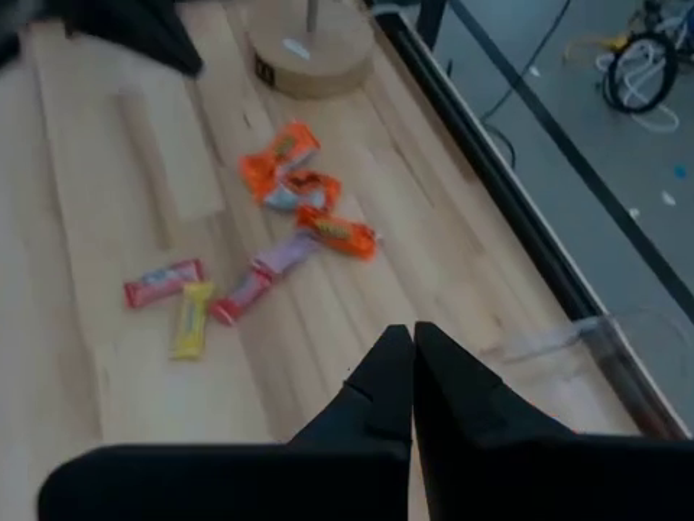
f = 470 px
[request] Is the spot at 409,116 more distant from the camera than 20 cm? Reply YES or NO.
[reply] YES.
[request] Distance of the spot at 204,129 from the lens (cm)? Answer in a sentence.
[reply] The distance between the lens and the spot at 204,129 is 47.3 cm.
[request] What depth does the camera see the spot at 516,405 at (cm)? Answer in a sentence.
[reply] In camera coordinates, the spot at 516,405 has a depth of 6.6 cm.
[request] The spot at 435,210 or the spot at 521,90, farther from camera? Answer in a sentence.
[reply] Of the spot at 435,210 and the spot at 521,90, the one with the larger depth is the spot at 521,90.
[request] What distance is the spot at 372,90 from the camera at (cm)? Answer in a sentence.
[reply] The spot at 372,90 sits 52.6 cm from the camera.
[request] How far from the camera would you say the spot at 472,70 is (cm)? Answer in a sentence.
[reply] The spot at 472,70 sits 185.0 cm from the camera.
[request] Distance, the spot at 472,70 to the spot at 372,90 (cm)? Answer in a sentence.
[reply] A straight line from the spot at 472,70 to the spot at 372,90 would be 151.2 cm long.
